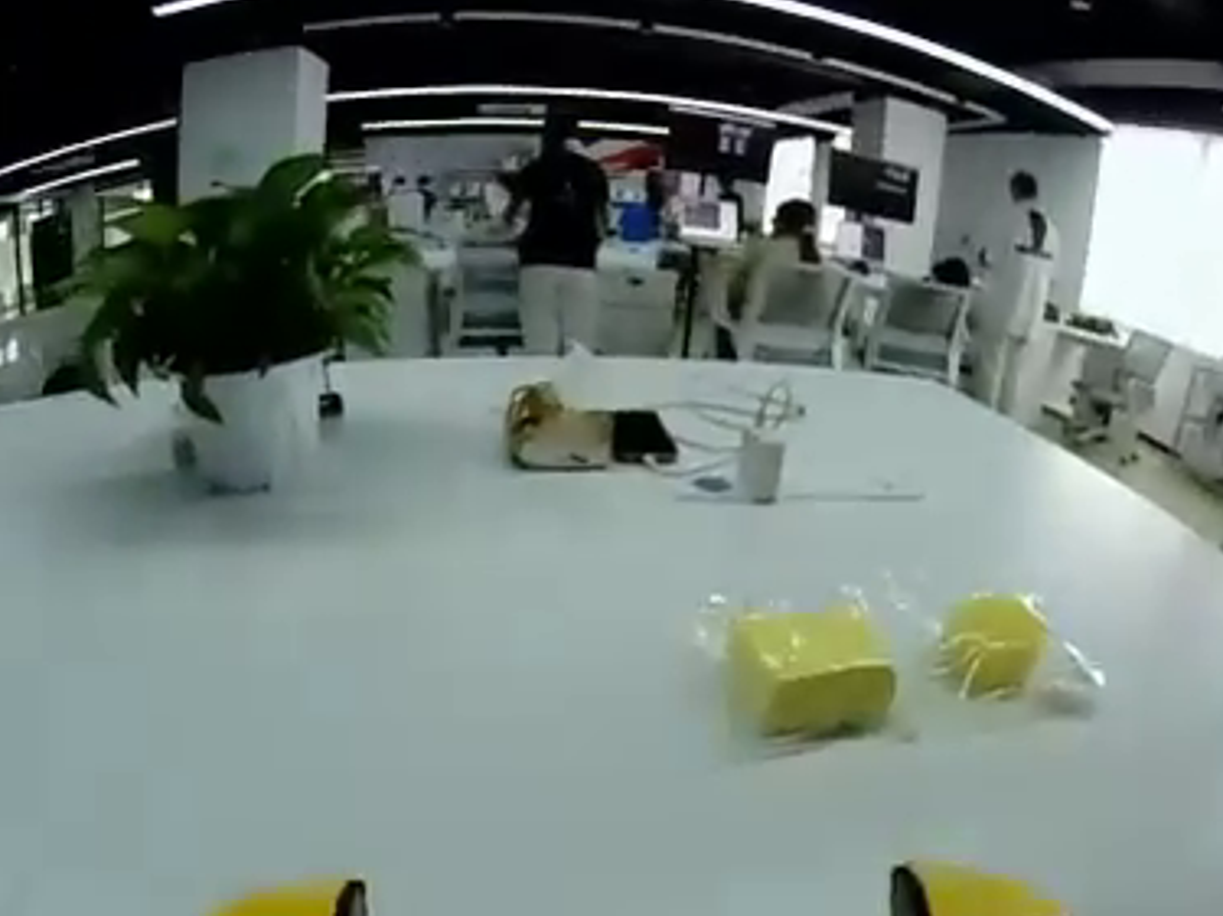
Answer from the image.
gripper opening for the yellow square block at 807,673	9.8cm
